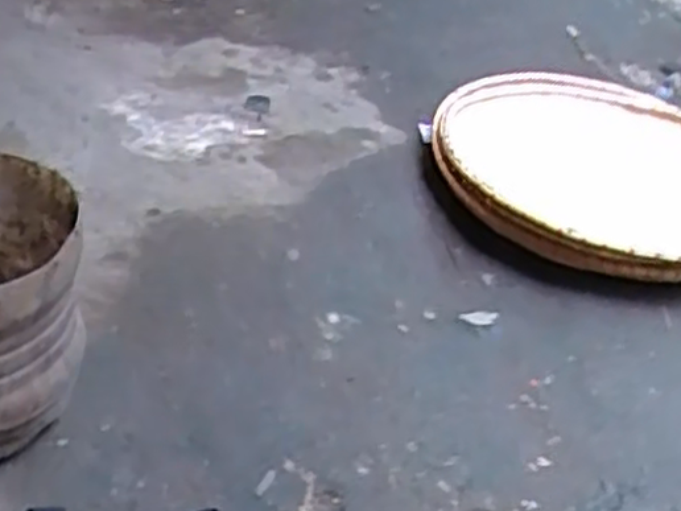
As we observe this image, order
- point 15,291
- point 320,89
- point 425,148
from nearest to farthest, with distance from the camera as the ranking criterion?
point 15,291, point 425,148, point 320,89

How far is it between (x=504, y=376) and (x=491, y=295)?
17.6cm

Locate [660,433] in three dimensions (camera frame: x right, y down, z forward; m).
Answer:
(0.385, 0.214, 1.132)

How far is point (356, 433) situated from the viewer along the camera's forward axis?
1065mm

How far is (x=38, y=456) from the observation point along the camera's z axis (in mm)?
969

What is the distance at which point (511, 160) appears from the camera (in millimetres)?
1631

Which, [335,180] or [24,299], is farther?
[335,180]

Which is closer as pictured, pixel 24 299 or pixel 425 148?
pixel 24 299

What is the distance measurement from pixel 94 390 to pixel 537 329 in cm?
59.6

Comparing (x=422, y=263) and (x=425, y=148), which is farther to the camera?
(x=425, y=148)

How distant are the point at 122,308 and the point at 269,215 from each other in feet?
0.968

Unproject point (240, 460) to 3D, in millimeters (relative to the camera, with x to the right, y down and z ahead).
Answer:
(-105, 217, 1012)

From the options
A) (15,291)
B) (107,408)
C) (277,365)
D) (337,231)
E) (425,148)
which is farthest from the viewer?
(425,148)

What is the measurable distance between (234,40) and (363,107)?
29.4 centimetres

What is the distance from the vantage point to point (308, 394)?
3.623 feet

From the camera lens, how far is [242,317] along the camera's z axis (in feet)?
3.818

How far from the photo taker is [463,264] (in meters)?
1.394

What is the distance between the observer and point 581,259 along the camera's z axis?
1.350 meters

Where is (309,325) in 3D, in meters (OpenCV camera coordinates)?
(-0.039, 0.088, 1.194)

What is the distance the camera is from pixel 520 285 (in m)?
1.371

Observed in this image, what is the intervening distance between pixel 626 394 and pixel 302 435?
1.386 feet

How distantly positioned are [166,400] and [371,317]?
30.7 centimetres

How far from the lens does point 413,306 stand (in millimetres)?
1278
